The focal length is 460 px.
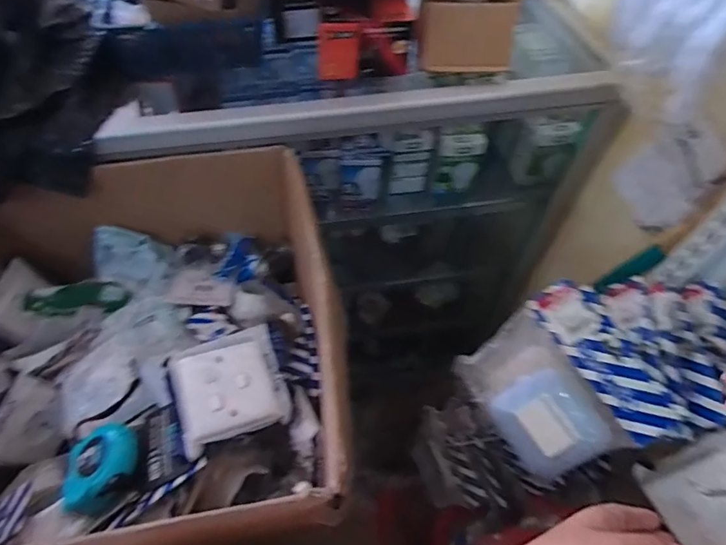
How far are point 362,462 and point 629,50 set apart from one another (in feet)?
3.871

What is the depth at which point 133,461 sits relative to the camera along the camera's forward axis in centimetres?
44.4

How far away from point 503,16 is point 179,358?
23.56 inches

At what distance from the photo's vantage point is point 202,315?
0.614m

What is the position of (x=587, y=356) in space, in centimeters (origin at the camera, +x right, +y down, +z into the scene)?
(20.4, 7.5, 45.8)

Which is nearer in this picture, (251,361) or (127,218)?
(251,361)

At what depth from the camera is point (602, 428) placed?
0.442m

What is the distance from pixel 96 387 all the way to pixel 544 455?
0.480 metres

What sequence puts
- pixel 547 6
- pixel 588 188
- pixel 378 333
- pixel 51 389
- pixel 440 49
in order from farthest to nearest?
1. pixel 378 333
2. pixel 588 188
3. pixel 547 6
4. pixel 440 49
5. pixel 51 389

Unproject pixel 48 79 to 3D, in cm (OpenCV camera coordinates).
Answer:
(-41.7, -25.5, 55.6)

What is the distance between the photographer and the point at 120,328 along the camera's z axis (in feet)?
1.957

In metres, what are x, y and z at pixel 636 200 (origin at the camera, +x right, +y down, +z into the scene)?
(0.395, -0.108, 0.716)

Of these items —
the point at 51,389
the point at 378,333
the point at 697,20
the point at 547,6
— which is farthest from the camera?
the point at 378,333

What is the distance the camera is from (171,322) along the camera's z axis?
58.8cm

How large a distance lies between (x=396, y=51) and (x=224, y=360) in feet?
1.457

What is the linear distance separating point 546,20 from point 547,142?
205mm

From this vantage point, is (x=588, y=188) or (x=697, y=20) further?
(x=588, y=188)

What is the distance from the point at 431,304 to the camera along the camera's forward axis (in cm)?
127.9

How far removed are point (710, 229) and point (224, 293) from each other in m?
0.583

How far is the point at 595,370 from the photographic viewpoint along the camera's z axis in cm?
45.4

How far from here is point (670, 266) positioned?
23.07 inches

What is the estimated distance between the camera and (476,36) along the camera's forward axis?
0.638m
